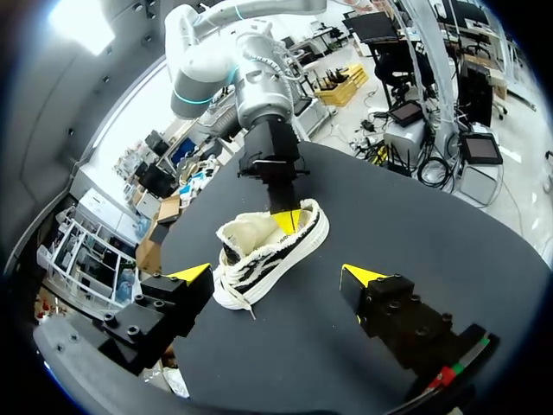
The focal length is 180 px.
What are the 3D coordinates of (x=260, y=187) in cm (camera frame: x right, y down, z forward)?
(-4.8, -4.2, 49.4)

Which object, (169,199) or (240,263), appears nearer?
(240,263)

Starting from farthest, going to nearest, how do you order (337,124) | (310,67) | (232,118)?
1. (310,67)
2. (337,124)
3. (232,118)

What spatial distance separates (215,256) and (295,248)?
0.822ft

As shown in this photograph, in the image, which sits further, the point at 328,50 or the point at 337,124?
the point at 328,50

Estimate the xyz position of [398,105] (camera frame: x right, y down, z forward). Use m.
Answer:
(0.815, -0.655, 0.907)

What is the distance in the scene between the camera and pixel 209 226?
0.53 meters

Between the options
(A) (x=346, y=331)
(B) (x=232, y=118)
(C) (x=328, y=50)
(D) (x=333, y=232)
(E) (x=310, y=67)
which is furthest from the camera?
(C) (x=328, y=50)

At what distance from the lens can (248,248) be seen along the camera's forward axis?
315 mm

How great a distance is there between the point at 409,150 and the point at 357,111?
1157mm

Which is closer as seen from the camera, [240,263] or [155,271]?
[240,263]

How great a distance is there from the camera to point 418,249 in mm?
197

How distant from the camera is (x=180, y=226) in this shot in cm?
67.6

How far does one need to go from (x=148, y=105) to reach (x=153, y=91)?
0.37m

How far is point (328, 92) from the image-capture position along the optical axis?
6.059 feet

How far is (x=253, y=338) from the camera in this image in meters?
0.25

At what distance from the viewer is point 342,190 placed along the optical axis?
33.6 centimetres

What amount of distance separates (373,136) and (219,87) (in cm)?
151.5

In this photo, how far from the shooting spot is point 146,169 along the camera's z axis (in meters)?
2.77

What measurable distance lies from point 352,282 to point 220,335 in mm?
340

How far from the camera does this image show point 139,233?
294.8 cm

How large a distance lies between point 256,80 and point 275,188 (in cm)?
18.6

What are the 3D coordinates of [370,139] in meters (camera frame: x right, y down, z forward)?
(0.804, -0.551, 1.384)
